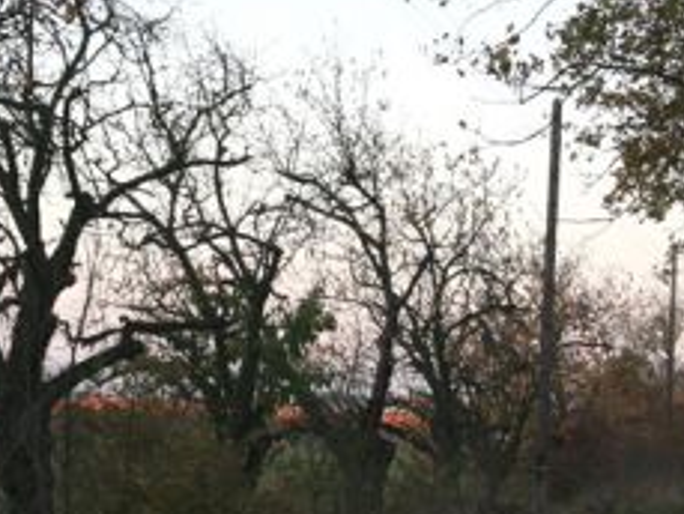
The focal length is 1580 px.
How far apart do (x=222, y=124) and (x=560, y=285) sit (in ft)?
58.0

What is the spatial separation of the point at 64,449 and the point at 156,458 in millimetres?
1256

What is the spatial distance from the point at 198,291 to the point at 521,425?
14384mm

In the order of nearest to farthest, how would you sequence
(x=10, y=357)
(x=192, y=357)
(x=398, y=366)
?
(x=10, y=357) < (x=192, y=357) < (x=398, y=366)

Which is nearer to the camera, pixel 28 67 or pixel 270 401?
pixel 28 67

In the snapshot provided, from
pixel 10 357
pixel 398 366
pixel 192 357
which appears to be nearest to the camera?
pixel 10 357

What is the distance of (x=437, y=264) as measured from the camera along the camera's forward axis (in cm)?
3394

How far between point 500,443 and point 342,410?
676cm

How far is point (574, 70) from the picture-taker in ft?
46.7

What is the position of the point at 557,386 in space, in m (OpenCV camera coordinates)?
(5.32, 3.24, 40.18)

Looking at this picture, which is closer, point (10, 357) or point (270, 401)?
point (10, 357)

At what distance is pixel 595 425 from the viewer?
46.6m

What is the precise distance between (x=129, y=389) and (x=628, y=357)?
28831mm

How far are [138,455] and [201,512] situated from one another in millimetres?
1178

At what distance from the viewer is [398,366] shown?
112 ft

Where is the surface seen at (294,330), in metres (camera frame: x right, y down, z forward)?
(-0.73, 1.11, 23.96)

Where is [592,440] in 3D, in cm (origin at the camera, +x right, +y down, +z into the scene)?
(715, 528, 4638)

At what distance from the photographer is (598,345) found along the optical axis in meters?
41.6

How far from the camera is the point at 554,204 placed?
33.0 m

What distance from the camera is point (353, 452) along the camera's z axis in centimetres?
2900

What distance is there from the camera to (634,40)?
1550 cm

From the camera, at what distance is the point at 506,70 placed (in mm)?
13654
